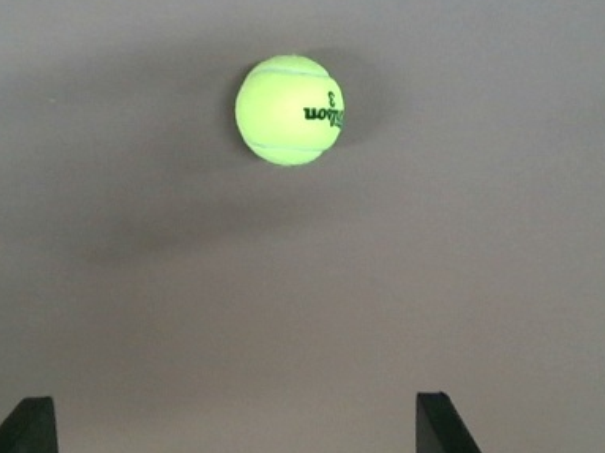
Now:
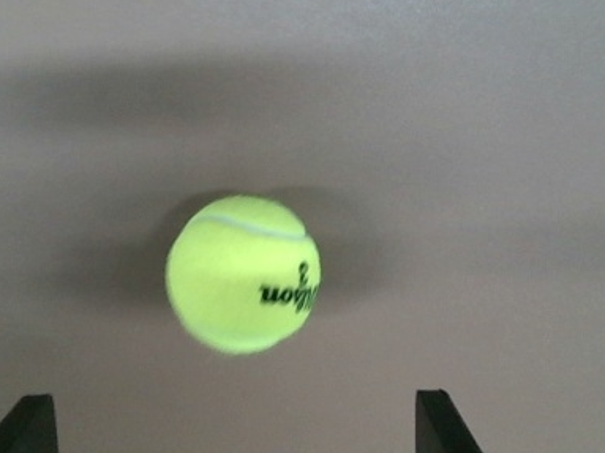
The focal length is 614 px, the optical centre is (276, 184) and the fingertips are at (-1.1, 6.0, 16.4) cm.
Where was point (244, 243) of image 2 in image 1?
[287, 81]
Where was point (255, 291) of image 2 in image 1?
[300, 111]
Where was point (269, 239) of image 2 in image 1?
[304, 76]
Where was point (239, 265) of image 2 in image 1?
[286, 95]
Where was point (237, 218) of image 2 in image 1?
[280, 66]
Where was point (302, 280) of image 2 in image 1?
[331, 103]
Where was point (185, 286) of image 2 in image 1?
[249, 115]
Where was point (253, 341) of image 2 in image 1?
[302, 154]
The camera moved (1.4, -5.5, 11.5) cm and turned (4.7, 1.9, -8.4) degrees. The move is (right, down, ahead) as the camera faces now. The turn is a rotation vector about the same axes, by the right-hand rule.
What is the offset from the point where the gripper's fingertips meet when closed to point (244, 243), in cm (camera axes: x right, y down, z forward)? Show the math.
Match in image 1: (287, 81)
Lens distortion: small
Corrected for the turn = (287, 81) rotated by (-4.7, -1.9, 8.4) degrees = (278, 133)
Shift in y = 133 − 243 = -110 px
Pixels from centre = 133 − 184 = -51 px
Depth = (focal length × move down − pixels from centre × move ahead) / shift = (614 × (-5.5) − (-51) × 11.5) / (-110) = (-3377 − (-586.5)) / (-110) = -2790.5 / (-110) = 25.4 cm
Right of the camera = (x − centre x) × depth / focal length = (244 − 276) × 25.4 / 614 = -1.3 cm
Down from the camera = (y − centre y) × depth / focal length = (243 − 184) × 25.4 / 614 = 2.4 cm
From the fingertips = (right, down, depth) − fingertips = (-1.3, 2.4, 25.4) − (-1.1, 6.0, 16.4) = (-0.2, -3.6, 9.0) cm
Is that point where the fingertips would close? no
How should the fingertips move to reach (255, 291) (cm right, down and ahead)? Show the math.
Match in image 1: (300, 111)
Lens distortion: small
Corrected for the turn = (300, 111) rotated by (-4.7, -1.9, 8.4) degrees = (286, 164)
Shift in y = 164 − 291 = -127 px
Pixels from centre = 164 − 184 = -20 px
Depth = (focal length × move down − pixels from centre × move ahead) / shift = (614 × (-5.5) − (-20) × 11.5) / (-127) = (-3377 − (-230)) / (-127) = -3147 / (-127) = 24.8 cm
Right of the camera = (x − centre x) × depth / focal length = (255 − 276) × 24.8 / 614 = -0.8 cm
Down from the camera = (y − centre y) × depth / focal length = (291 − 184) × 24.8 / 614 = 4.3 cm
From the fingertips = (right, down, depth) − fingertips = (-0.8, 4.3, 24.8) − (-1.1, 6.0, 16.4) = (0.3, -1.7, 8.4) cm
Is that point where the fingertips would close? no
